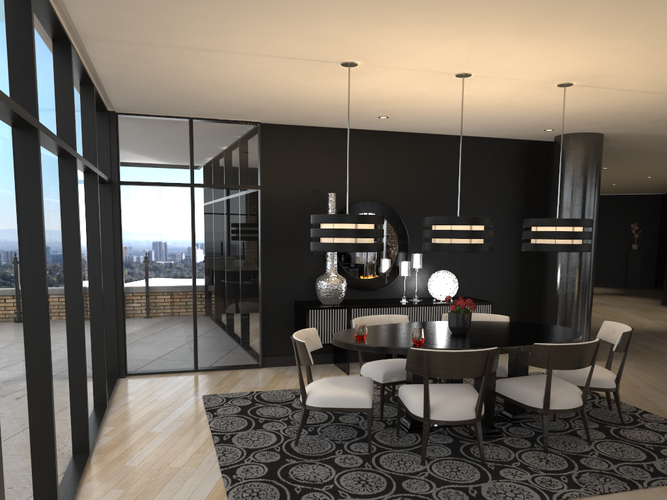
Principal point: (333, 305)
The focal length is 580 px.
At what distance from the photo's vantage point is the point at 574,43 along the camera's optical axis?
3.58 m

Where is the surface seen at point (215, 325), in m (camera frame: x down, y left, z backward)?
(0.22, 1.32, -6.41)

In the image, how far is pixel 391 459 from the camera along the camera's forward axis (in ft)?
12.9

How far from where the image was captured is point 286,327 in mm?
6653

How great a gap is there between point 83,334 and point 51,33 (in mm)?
1838

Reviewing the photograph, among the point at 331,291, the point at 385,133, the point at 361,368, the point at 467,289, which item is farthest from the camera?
the point at 467,289

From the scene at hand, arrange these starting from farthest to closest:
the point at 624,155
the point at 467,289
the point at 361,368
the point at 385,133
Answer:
the point at 624,155 > the point at 467,289 > the point at 385,133 > the point at 361,368

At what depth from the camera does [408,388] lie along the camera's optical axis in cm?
418

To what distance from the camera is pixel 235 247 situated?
6369 mm

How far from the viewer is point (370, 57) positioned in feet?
12.8

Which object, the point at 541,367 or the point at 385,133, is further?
the point at 385,133

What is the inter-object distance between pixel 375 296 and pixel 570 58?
3.57 meters

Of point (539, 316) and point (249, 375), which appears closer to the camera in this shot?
point (249, 375)

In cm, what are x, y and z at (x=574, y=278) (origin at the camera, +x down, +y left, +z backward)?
(-32, -290, -690)

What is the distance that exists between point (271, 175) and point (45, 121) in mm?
3448

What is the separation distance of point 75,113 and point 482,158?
477 centimetres

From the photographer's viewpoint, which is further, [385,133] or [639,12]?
[385,133]

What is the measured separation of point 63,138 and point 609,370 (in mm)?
4517

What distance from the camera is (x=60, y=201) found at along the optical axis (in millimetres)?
3418

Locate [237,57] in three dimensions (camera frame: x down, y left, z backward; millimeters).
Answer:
(-1698, 659, -3944)

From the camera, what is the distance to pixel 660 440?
435cm

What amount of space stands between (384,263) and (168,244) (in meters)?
2.49

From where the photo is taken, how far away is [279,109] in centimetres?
558
